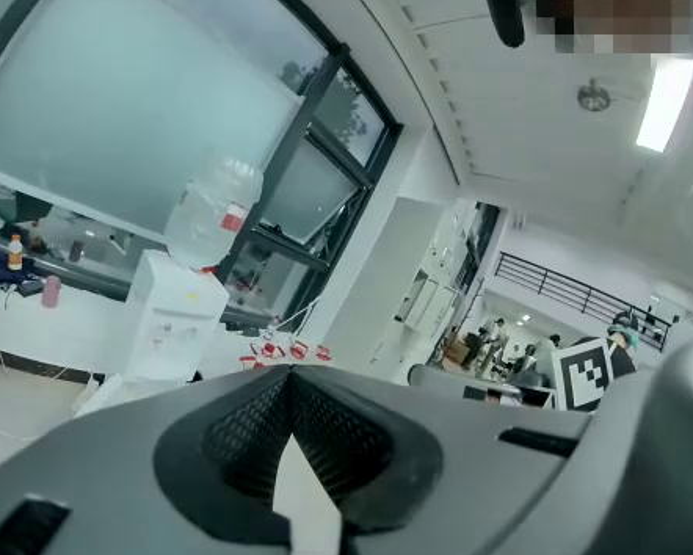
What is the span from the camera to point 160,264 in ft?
2.142

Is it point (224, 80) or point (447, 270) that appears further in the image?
point (447, 270)

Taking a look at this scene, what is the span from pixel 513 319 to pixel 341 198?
6719mm

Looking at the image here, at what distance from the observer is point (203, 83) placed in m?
0.856

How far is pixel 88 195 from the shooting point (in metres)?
0.690

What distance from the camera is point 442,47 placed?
129.1cm

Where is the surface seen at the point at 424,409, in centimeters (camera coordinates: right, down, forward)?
(2.7, 4.4, 7.6)

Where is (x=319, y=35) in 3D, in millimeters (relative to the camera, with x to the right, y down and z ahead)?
(-106, -1667, 1152)

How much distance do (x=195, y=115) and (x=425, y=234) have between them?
1646 millimetres

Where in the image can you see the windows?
(112, 115)

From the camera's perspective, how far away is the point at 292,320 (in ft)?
6.867

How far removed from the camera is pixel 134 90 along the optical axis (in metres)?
0.634

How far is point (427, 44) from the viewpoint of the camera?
131.0cm

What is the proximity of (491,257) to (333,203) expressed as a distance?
5.936 meters

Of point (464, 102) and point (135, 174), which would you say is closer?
point (135, 174)

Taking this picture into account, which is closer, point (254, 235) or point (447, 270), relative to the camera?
point (254, 235)

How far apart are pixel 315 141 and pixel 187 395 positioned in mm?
1697

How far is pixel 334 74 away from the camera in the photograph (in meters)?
1.310
